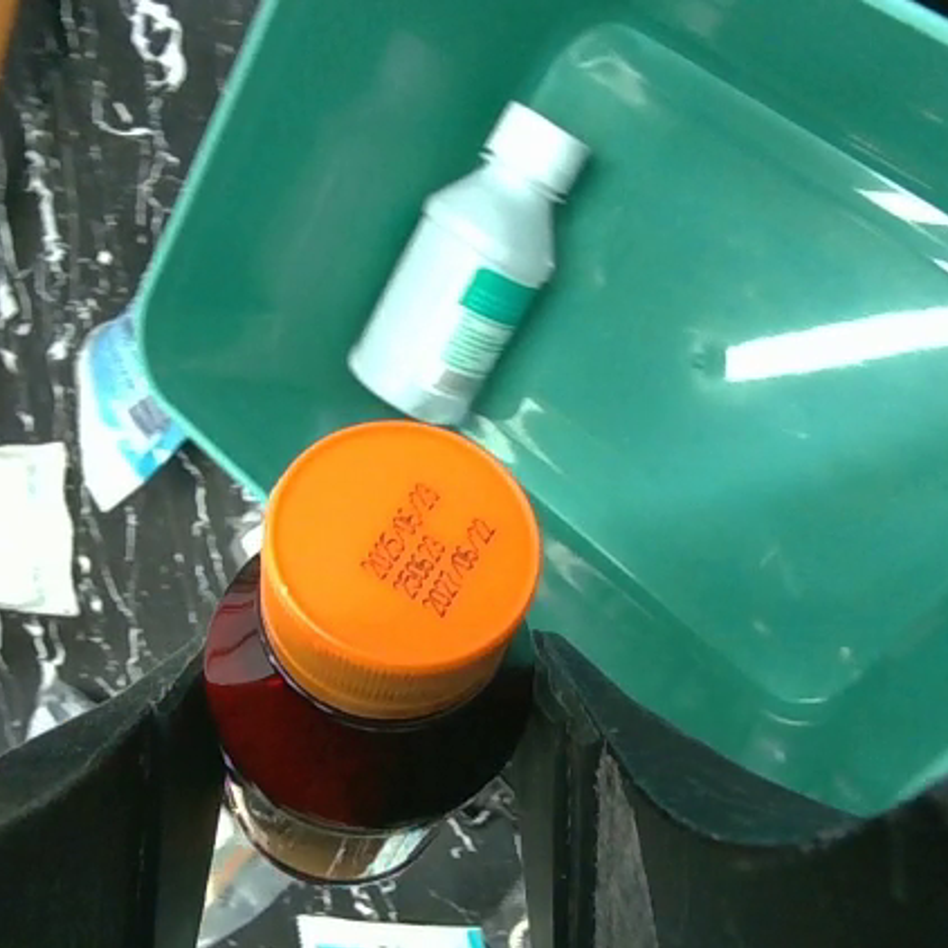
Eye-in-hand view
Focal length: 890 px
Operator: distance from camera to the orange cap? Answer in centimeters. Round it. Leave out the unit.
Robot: 9
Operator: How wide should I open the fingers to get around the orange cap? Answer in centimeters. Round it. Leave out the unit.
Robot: 3
